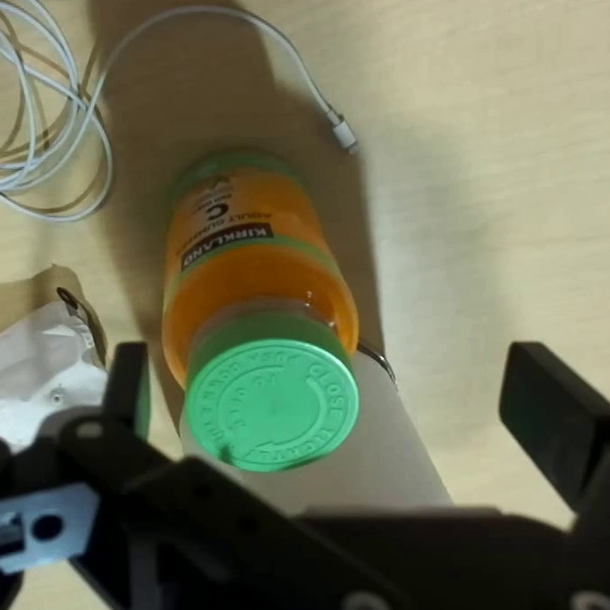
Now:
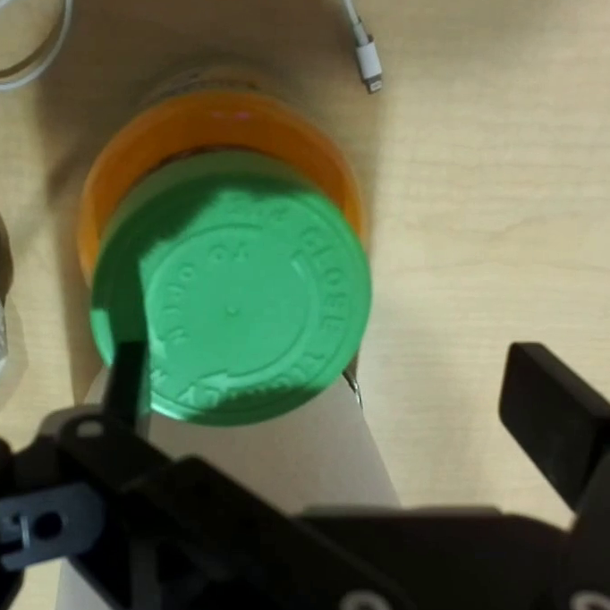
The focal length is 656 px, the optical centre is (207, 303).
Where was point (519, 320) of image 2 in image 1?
[509, 288]
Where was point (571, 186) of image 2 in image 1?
[527, 184]
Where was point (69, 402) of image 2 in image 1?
[168, 420]
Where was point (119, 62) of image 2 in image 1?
[153, 178]
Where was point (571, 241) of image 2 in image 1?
[536, 223]
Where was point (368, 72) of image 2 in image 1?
[345, 144]
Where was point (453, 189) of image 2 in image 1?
[432, 207]
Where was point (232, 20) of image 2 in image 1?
[232, 129]
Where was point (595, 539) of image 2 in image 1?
on the gripper
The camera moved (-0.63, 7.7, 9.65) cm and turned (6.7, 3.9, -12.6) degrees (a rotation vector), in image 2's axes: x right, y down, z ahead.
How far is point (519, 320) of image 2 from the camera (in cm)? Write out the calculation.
Match in image 1: (509, 288)
Lens distortion: small
With the camera's turn undone = (509, 288) rotated by (-6.7, -3.9, 12.6) degrees = (447, 424)
Parallax in y = 424 - 320 = 104 px
Pixels from centre = 424 - 303 = 121 px
Depth = (focal length · move down - pixels from centre · move ahead) / parallax = (656 · 7.7 - 121 · 9.65) / 104 = (5051.2 - 1167.65) / 104 = 3883.55 / 104 = 37.3 cm
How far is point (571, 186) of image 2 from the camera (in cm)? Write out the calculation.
Match in image 1: (527, 184)
Lens distortion: small
With the camera's turn undone = (527, 184) rotated by (-6.7, -3.9, 12.6) degrees = (481, 328)
Parallax in y = 328 - 186 = 142 px
Pixels from centre = 328 - 303 = 25 px
Depth = (focal length · move down - pixels from centre · move ahead) / parallax = (656 · 7.7 - 25 · 9.65) / 142 = (5051.2 - 241.25) / 142 = 4809.95 / 142 = 33.9 cm
